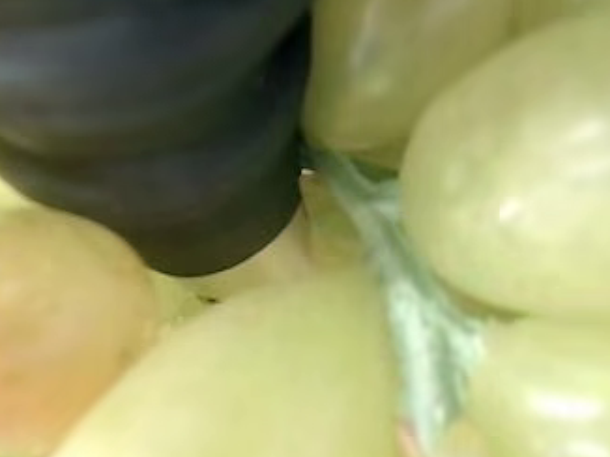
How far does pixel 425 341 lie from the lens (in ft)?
0.254

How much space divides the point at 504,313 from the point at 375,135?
0.029m

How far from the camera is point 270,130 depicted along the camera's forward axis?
72 mm

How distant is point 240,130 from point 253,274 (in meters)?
0.027

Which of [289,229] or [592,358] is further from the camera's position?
[289,229]

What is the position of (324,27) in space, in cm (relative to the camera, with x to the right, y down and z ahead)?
(0.3, -2.5, 7.5)

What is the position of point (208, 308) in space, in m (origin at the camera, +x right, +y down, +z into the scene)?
(-0.013, 0.011, 0.080)

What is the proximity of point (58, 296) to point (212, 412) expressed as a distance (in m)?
0.022

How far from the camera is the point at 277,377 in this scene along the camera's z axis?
0.066 m

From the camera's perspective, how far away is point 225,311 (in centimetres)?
7.2

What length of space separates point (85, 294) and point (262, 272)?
28mm

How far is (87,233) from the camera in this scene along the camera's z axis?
0.238 ft

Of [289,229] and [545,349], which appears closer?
[545,349]

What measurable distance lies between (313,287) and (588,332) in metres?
0.033

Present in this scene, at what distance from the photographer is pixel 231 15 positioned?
58mm

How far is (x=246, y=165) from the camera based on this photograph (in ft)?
0.233

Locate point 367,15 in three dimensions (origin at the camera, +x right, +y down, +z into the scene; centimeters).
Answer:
(0.8, -2.6, 7.3)

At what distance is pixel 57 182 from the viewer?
0.071m

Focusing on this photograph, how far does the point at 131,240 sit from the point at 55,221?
0.014 metres

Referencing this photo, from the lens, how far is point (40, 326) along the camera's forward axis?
0.068 meters
